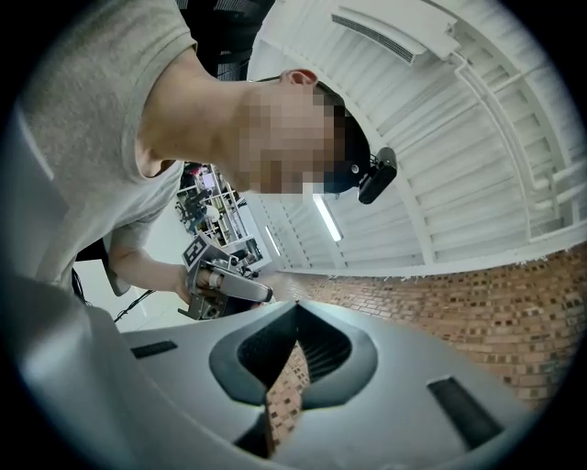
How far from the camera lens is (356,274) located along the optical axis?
78.22 inches

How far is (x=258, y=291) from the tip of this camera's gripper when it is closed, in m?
0.10

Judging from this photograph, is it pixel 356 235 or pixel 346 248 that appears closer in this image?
pixel 356 235

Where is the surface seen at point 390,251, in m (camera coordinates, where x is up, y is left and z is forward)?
(-0.261, -1.368, 1.753)

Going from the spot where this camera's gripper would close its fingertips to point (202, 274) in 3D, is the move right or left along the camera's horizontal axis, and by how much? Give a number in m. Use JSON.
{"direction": "left", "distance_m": 0.149}

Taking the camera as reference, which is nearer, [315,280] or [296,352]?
[296,352]

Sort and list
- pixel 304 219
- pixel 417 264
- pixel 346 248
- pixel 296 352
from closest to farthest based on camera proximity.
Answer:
pixel 296 352 < pixel 417 264 < pixel 346 248 < pixel 304 219

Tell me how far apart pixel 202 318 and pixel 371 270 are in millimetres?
2148

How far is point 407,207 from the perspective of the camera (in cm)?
127.7

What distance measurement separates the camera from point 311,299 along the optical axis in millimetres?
1886

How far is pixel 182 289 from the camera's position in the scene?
0.20 metres

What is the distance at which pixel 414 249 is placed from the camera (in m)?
1.44

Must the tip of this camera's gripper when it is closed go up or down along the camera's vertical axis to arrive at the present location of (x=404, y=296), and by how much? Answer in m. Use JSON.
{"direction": "down", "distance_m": 0.535}

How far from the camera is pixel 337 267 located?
9.516ft

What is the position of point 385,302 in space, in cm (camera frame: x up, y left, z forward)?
(-65.8, -85.4, 108.7)

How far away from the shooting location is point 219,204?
175.44 inches

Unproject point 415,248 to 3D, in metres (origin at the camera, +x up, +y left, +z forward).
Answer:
(-0.196, -1.527, 1.431)

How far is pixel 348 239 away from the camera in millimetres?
2367

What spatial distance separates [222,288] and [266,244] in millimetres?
4824

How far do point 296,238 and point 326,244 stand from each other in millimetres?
1176

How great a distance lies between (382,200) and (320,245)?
1794 mm

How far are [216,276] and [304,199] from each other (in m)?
2.94

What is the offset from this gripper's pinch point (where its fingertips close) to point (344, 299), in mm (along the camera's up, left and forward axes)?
(-748, -595, 1404)

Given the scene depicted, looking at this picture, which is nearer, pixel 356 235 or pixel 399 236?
pixel 399 236

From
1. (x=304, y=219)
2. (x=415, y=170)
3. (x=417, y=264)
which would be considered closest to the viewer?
(x=415, y=170)

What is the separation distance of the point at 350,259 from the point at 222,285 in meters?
2.62

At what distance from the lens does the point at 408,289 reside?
105.4 cm
